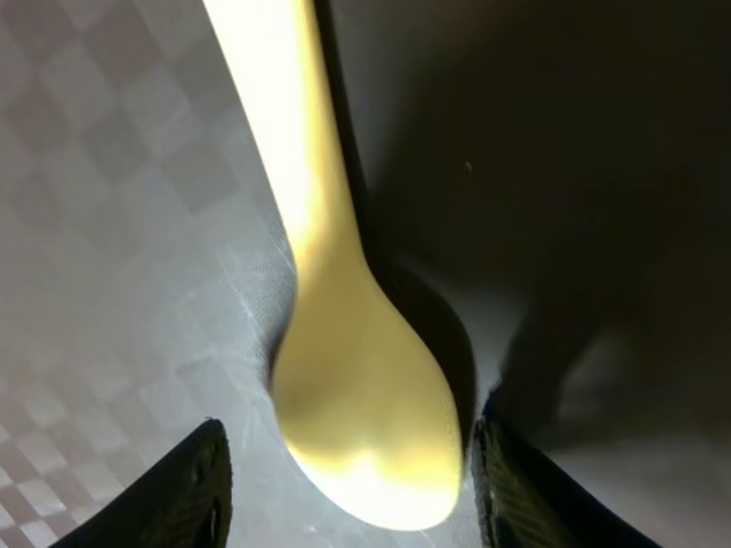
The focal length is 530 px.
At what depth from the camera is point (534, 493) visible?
0.070 m

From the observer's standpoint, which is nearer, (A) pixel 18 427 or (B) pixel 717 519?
(B) pixel 717 519

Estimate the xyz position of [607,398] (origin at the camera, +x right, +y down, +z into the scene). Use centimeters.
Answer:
(4.0, 2.1, 8.9)

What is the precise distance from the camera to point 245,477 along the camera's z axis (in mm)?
117

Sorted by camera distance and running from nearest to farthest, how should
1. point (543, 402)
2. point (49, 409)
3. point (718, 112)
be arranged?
point (718, 112) → point (543, 402) → point (49, 409)

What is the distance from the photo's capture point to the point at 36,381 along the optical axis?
4.84 inches

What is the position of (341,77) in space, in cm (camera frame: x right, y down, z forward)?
(-0.4, -3.0, 8.0)

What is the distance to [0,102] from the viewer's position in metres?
0.096

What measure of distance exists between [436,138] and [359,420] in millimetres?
50

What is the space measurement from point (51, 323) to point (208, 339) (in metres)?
0.040

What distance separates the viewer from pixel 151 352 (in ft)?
0.360

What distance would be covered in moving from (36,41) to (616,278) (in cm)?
10.5

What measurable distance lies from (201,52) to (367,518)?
0.294 ft

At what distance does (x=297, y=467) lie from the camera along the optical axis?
4.40 inches

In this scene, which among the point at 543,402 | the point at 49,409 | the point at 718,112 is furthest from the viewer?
the point at 49,409

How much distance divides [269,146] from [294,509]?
0.080 m

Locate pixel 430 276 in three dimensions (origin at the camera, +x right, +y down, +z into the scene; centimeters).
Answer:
(1.1, 0.0, 8.8)

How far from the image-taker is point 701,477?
90 millimetres

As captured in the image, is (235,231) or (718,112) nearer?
(718,112)

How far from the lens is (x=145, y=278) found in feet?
0.337

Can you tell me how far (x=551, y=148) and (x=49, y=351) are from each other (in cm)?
11.4

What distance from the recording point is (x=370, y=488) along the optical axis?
98 millimetres

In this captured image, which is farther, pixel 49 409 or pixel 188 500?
pixel 49 409
